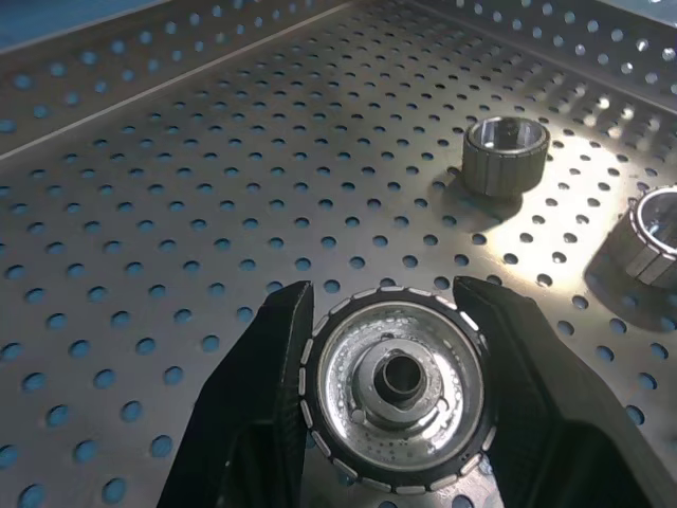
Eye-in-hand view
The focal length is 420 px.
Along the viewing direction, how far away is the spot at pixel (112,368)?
13.6 cm
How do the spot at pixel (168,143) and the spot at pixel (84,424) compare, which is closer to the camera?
the spot at pixel (84,424)
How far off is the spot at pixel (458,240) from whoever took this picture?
17.5 cm
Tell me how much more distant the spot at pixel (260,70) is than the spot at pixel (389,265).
7.4 cm
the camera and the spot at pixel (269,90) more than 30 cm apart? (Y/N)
N
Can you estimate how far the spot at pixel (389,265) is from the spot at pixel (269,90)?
12.8 cm
